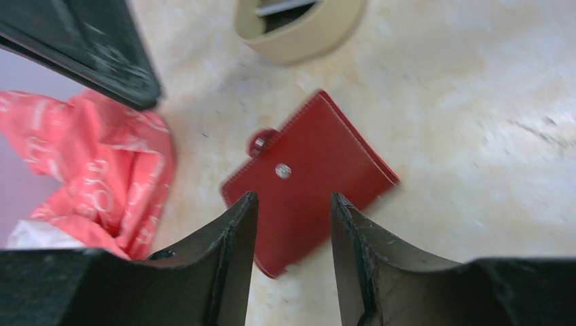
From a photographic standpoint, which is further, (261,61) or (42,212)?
(42,212)

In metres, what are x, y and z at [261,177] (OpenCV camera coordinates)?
(-0.021, 0.010, 0.201)

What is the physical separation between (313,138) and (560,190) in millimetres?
124

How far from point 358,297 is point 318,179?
0.10 metres

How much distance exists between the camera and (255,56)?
283mm

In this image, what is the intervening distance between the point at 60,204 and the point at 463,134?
46.7 cm

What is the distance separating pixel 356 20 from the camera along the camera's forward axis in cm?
21.6

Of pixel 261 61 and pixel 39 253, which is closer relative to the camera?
pixel 39 253

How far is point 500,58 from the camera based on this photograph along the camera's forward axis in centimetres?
15.7

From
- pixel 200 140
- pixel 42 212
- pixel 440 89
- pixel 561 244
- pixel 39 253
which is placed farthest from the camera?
pixel 42 212

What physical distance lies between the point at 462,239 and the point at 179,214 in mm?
252

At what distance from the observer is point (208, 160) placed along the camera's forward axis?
0.29 meters

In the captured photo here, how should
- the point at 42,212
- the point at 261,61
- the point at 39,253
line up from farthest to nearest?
the point at 42,212 → the point at 261,61 → the point at 39,253

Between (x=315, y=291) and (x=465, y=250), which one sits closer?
(x=465, y=250)

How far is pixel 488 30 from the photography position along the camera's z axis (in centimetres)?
16.4

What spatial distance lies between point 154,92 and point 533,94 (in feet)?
0.61

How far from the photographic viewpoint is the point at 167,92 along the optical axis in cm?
37.5

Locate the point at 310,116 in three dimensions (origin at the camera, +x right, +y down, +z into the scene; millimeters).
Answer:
(11, -30, 187)

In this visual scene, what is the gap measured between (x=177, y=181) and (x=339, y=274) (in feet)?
0.81

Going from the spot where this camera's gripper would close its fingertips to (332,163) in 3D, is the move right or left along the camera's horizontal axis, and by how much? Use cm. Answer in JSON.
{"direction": "right", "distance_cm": 2.4}

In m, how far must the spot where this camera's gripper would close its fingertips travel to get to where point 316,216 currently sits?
0.04

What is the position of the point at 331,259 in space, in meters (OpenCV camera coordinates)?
(0.025, 0.063, 0.189)

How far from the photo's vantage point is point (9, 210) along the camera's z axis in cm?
43.1

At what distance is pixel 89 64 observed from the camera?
0.400ft

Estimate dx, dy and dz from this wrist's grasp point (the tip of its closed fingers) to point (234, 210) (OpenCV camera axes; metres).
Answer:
(-0.023, 0.000, -0.032)

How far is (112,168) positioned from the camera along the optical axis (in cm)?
33.6

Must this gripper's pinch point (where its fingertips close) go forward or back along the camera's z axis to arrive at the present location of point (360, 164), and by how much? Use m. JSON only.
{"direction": "forward", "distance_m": 0.022}
